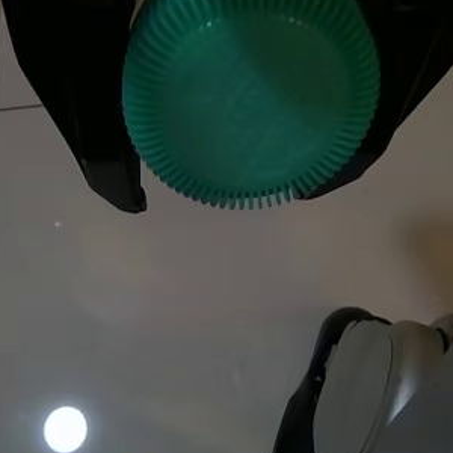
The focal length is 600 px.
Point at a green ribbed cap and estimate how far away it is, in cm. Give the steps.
Pixel: (249, 71)
Edge pixels: (123, 70), (379, 70)
Size in pixels = 379 - 123 = 256 px
Physical size ≈ 2.8 cm
Distance from the camera = focal length × physical size / size in pixels = 600 × 2.8 / 256 = 6.6 cm
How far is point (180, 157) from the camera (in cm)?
7.3
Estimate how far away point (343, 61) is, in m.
0.062
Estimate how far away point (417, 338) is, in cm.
26.2
